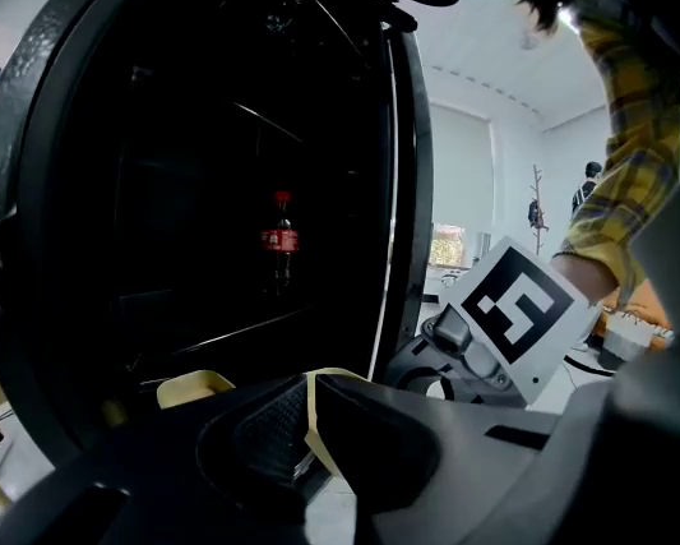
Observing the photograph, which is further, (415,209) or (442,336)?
(415,209)

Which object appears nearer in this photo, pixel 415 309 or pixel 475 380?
pixel 475 380

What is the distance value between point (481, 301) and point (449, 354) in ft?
0.166

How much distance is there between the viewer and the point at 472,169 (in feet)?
6.487

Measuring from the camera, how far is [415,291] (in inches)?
10.03

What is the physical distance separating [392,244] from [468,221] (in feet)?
8.006

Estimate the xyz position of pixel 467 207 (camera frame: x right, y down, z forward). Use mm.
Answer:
(1527, -776, 2068)

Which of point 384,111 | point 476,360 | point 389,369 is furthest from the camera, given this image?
point 384,111

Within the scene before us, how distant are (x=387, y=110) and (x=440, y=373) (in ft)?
1.074

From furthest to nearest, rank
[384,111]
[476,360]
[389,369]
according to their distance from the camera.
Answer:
[384,111] → [389,369] → [476,360]

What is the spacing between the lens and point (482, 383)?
12.3 cm

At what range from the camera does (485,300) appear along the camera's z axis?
122mm

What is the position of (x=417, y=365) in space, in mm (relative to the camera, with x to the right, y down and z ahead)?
(71, 83, 159)

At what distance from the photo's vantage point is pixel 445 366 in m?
0.145

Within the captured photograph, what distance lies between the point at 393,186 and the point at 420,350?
0.203 metres

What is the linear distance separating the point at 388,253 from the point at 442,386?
168 mm

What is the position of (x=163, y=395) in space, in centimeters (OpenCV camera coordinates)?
(-24.0, 17.1, 17.3)

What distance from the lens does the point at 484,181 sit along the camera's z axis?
6.574ft

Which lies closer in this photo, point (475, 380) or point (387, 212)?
point (475, 380)

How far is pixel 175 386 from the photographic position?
20.0 cm

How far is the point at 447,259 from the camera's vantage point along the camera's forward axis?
7.270 feet

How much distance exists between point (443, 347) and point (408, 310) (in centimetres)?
11.4

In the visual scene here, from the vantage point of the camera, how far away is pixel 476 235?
2144mm
